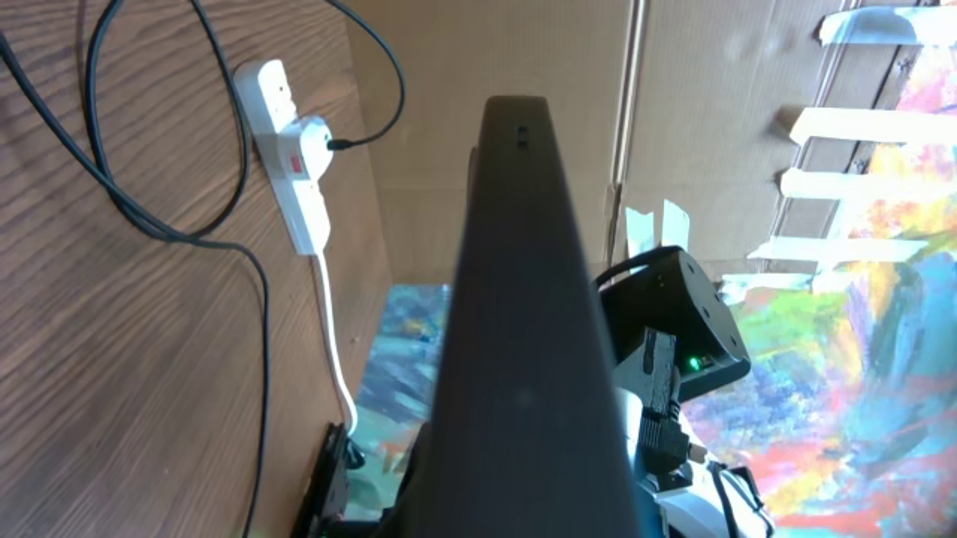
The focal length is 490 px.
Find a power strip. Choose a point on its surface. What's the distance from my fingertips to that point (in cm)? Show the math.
Where the fingertips would meet: pixel (474, 441), depth: about 9.5 cm
Power strip: pixel (293, 136), depth: about 45.0 cm
Ahead = object depth - fingertip depth = 45.0 - 9.5 = 35.5 cm
Right of the fingertips: about -17.2 cm
Down from the fingertips: about -15.7 cm
Distance = sqrt(ahead^2 + right^2 + down^2) = sqrt(35.5^2 + (-17.2)^2 + (-15.7)^2) = 42.5 cm
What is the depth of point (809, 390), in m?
1.172
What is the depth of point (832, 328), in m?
1.055
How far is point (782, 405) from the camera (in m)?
1.207
